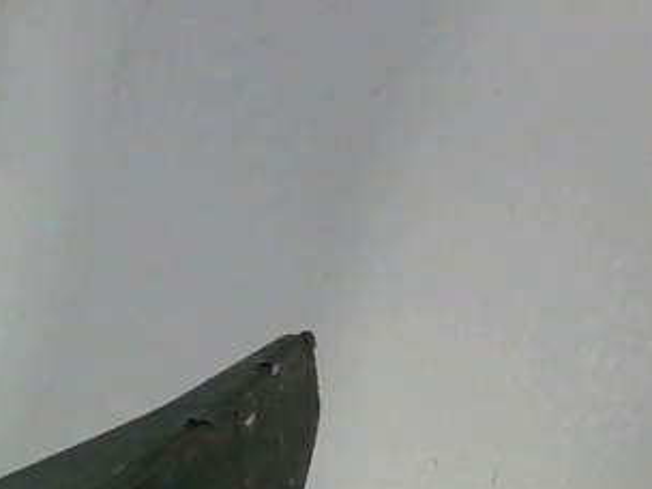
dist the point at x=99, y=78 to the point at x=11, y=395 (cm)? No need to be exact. Roughly 7cm
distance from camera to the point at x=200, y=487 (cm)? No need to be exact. Roughly 11cm
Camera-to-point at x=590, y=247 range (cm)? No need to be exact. Roughly 22cm
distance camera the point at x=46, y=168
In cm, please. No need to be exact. Roughly 19cm
